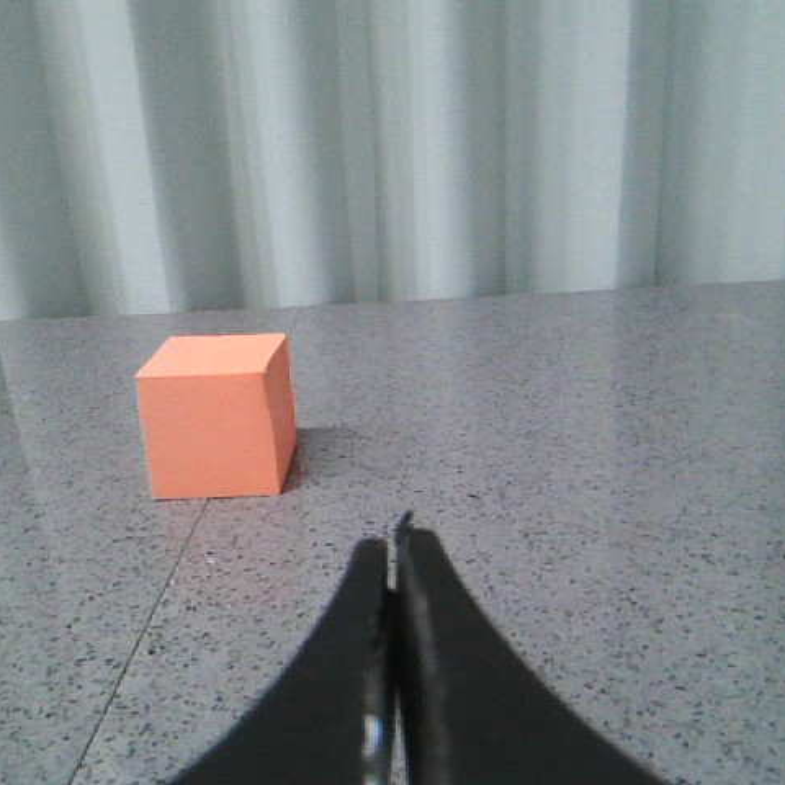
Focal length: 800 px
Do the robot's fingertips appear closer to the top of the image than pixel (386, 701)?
Yes.
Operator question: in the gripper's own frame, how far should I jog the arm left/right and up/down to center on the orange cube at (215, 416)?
You'd move 0.081 meters left and 0.075 meters down.
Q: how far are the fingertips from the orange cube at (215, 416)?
I'd put it at 0.261 meters.
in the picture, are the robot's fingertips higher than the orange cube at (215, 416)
No.
